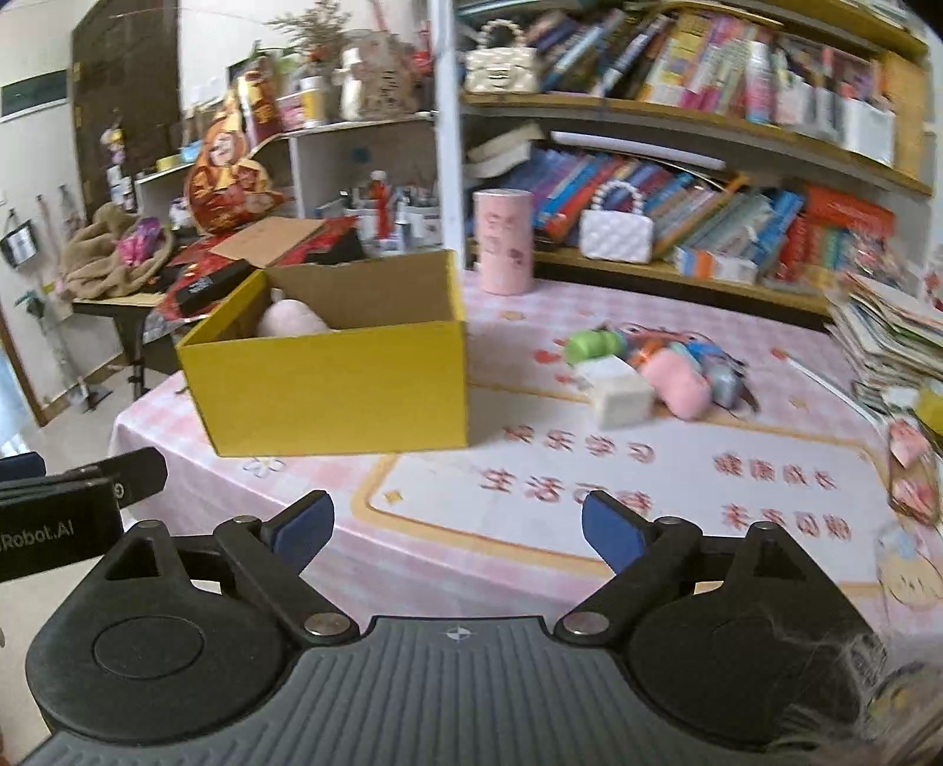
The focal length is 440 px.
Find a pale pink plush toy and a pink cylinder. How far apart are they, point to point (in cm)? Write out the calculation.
Pale pink plush toy: pixel (669, 373), depth: about 39.6 cm
Pink cylinder: pixel (502, 211), depth: about 61.3 cm
Difference in the image plane: about 28.7 cm
Depth difference = 61.3 - 39.6 = 21.7 cm
Straight-line distance = sqrt(difference in the image plane^2 + depth difference^2) = sqrt(28.7^2 + 21.7^2) = 36.0 cm
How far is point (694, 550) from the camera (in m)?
0.08
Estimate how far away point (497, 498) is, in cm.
32.8
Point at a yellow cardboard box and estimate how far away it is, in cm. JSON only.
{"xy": [381, 384], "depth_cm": 33.7}
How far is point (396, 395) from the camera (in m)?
0.34
